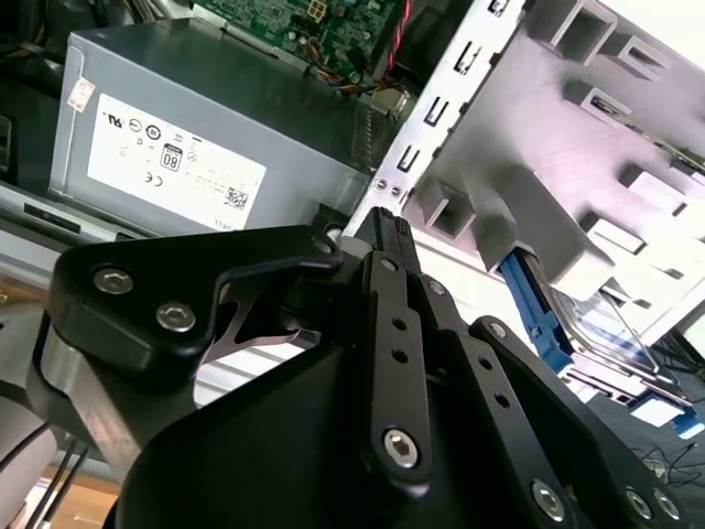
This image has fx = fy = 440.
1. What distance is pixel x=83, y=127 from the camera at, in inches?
7.7
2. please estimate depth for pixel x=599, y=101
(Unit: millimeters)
304
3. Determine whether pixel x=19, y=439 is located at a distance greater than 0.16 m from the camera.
yes
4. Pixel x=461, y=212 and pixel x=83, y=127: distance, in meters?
0.261
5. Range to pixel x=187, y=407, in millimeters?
72
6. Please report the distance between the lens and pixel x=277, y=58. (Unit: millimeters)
319
